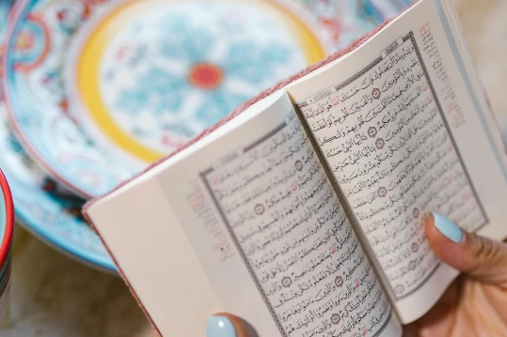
From the camera's point of view, is the yellow ring on plate or the open book farther away?

the yellow ring on plate

Tell which is farther away: the book page near x=273, y=262 or the surface at x=68, y=329.

the surface at x=68, y=329

Which of the surface at x=405, y=261 and the surface at x=206, y=187 is the camera farther from?

the surface at x=405, y=261

At what distance from the camera does the surface at x=60, y=205 appear?

453 mm

